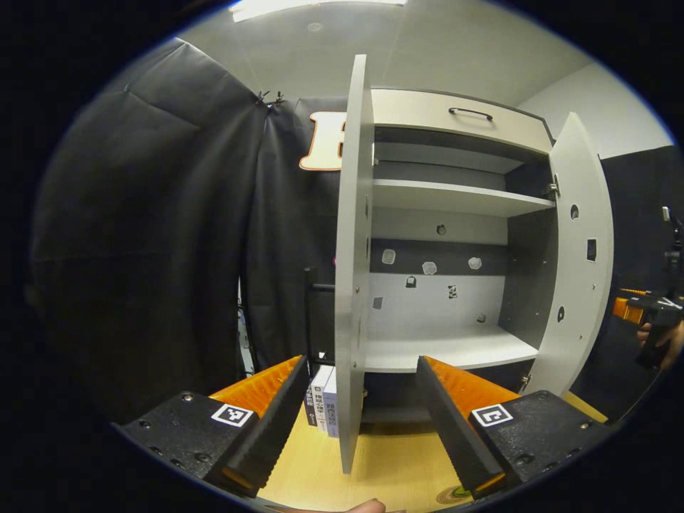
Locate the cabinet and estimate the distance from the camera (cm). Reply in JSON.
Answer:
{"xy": [458, 236], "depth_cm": 65.7}

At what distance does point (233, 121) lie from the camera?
0.578 metres

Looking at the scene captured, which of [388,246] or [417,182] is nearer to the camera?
[417,182]

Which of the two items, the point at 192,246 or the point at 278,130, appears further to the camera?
the point at 278,130

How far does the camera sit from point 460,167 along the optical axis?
63.2 centimetres

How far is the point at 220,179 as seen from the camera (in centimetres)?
59.8

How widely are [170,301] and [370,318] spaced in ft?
1.949

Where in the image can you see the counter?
(401, 464)

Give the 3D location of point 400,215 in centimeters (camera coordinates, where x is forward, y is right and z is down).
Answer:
(67.8, 18.0, -14.5)

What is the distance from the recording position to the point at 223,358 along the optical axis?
2.107 feet

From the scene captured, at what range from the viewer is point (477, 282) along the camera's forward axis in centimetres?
65.3

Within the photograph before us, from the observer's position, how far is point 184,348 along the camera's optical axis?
18.61 inches

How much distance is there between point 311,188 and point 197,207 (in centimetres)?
40.7

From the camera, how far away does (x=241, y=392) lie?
8.8 centimetres

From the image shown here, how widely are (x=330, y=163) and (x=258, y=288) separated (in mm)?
565

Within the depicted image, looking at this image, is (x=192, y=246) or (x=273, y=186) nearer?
(x=192, y=246)

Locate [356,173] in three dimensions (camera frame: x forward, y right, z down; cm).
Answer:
(17.8, 1.1, -7.9)

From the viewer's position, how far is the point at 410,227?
675 mm

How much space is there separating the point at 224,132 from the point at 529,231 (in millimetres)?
999
